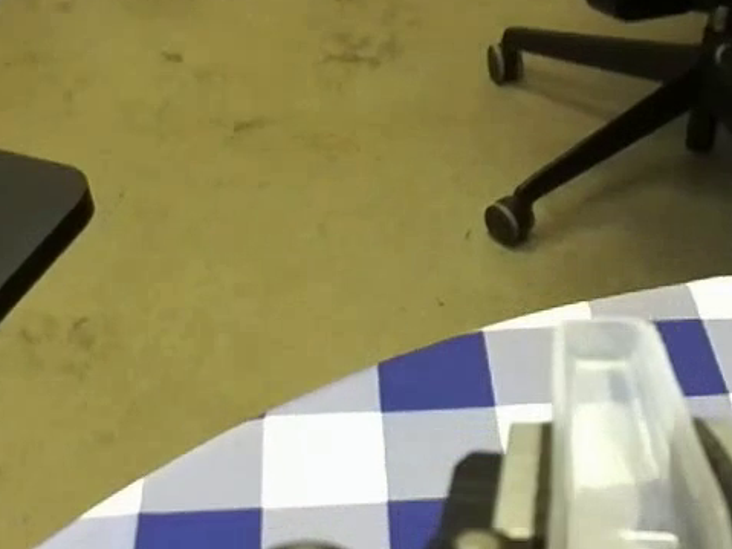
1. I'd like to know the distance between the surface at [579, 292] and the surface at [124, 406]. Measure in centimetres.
59.9
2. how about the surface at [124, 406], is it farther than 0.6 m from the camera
Yep.
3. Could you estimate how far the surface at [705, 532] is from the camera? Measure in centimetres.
15.1
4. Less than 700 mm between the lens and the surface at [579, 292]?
Nope.
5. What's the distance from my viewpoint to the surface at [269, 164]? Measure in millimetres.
1687
